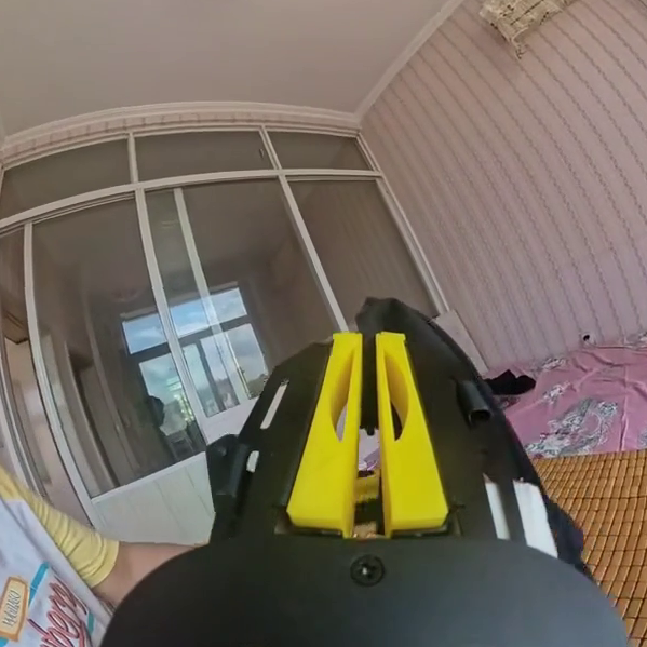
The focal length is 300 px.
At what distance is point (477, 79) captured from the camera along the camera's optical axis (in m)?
1.390

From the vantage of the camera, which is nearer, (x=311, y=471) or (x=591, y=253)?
(x=311, y=471)

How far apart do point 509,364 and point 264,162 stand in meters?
2.289

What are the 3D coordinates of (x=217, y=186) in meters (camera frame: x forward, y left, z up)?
(1.864, 0.731, 0.913)

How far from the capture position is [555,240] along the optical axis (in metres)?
1.362

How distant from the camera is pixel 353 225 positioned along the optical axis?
2226 millimetres

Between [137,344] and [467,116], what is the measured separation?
7.993 ft

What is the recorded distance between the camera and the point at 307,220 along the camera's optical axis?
208.3cm

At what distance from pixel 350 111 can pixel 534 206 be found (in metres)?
1.879

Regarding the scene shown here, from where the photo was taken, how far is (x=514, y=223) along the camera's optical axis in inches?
61.52

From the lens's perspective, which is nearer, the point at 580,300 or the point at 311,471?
the point at 311,471

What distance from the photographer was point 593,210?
110.8 cm

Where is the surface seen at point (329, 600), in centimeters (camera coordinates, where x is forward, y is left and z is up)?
(3.8, 0.1, -4.6)

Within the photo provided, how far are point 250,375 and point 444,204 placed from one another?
5.799 feet

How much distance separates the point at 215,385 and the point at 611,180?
239.6cm

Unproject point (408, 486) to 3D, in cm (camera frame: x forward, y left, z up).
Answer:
(5.9, -1.8, -3.6)

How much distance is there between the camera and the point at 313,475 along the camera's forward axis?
65 millimetres

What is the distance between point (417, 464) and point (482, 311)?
2.221 m

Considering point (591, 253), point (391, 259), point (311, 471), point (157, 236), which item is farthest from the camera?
point (391, 259)

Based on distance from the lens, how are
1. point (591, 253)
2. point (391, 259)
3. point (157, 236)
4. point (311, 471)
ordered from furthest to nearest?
1. point (391, 259)
2. point (157, 236)
3. point (591, 253)
4. point (311, 471)

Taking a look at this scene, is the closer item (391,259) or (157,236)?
(157,236)

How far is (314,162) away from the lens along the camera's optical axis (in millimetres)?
2232

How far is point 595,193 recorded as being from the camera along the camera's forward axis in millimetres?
1065
